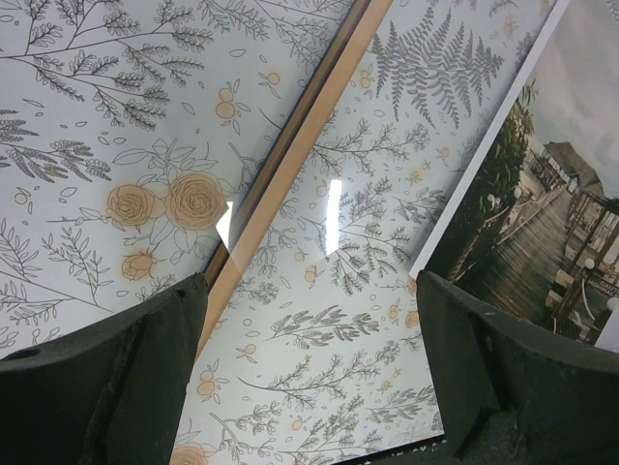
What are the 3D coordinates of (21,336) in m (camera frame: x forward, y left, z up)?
(0.223, 0.175, -0.061)

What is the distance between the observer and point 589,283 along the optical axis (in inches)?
17.85

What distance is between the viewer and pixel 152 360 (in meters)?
0.099

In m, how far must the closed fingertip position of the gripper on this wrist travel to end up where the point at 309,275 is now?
0.160

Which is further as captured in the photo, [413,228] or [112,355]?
[413,228]

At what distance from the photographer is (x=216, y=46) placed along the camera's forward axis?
0.247m

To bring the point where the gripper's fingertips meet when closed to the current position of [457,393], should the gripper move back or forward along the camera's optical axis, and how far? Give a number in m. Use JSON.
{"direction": "back", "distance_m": 0.043}

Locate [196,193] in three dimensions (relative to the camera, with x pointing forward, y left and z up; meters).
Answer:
(0.257, 0.080, 0.027)

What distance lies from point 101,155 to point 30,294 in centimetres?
9.2

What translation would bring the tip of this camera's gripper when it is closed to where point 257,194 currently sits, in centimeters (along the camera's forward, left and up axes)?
(11.9, 3.9, 4.7)

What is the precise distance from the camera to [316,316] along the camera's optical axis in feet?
1.044

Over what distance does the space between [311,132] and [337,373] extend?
210 millimetres

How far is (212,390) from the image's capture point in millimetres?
285

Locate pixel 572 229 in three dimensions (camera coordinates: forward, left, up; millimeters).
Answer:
(452, -309, 5)

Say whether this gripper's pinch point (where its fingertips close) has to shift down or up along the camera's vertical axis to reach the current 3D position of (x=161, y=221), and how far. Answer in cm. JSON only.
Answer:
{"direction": "up", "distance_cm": 2.8}

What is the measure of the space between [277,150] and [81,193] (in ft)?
0.415

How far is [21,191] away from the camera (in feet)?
0.695

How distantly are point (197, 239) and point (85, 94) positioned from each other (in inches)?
4.30

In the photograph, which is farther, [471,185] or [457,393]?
[471,185]

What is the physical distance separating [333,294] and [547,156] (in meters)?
0.300

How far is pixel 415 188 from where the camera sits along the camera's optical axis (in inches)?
13.58

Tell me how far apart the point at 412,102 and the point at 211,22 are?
17.5 cm

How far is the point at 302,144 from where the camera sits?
0.265 meters

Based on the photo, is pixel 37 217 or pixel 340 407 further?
pixel 340 407

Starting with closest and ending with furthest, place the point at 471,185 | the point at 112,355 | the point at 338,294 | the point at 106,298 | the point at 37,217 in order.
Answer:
the point at 112,355
the point at 37,217
the point at 106,298
the point at 338,294
the point at 471,185

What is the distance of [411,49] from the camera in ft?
1.043

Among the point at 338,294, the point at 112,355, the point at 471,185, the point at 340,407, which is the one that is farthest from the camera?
the point at 471,185
